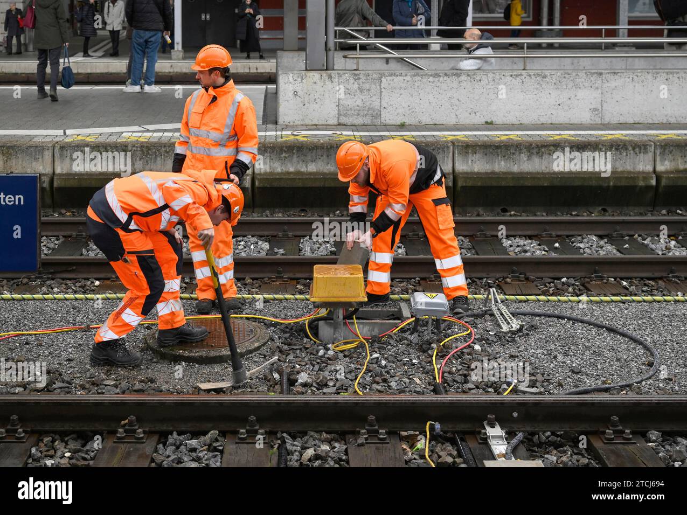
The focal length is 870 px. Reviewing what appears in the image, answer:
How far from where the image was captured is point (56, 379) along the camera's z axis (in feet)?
19.6

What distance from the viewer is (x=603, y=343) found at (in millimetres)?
6771

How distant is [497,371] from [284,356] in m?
1.57

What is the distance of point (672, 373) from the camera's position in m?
6.18

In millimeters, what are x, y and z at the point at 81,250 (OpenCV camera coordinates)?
(-2759, -71, 9141)

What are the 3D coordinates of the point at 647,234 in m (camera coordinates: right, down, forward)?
(3.41, -0.26, 9.73)

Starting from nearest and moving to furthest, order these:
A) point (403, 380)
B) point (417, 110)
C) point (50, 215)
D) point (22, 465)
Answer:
point (22, 465), point (403, 380), point (50, 215), point (417, 110)

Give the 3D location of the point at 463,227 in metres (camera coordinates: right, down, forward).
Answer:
(1.35, -0.34, 9.79)

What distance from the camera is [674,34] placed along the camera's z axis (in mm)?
22290

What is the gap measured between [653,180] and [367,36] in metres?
9.12

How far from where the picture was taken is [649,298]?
7707 mm

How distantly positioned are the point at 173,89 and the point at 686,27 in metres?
9.23

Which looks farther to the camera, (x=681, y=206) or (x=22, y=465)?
(x=681, y=206)

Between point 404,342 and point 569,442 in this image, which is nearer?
point 569,442

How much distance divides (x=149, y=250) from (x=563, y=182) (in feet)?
20.5

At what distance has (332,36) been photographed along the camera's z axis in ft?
42.8

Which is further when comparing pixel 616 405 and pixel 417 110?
pixel 417 110

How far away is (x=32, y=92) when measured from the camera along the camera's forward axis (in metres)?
16.2

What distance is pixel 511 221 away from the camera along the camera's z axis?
389 inches

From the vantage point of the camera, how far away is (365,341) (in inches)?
263

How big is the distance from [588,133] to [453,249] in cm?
532

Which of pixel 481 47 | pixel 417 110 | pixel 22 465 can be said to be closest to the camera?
pixel 22 465

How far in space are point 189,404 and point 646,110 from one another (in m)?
10.1
